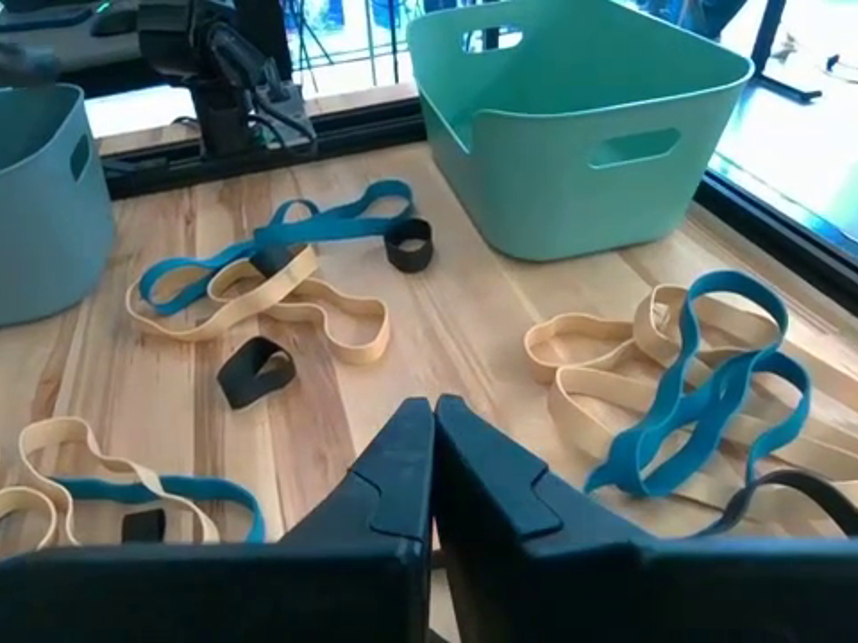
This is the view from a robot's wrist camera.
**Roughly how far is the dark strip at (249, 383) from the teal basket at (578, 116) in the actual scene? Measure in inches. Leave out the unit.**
9.7

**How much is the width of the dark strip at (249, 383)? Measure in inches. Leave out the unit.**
1.3

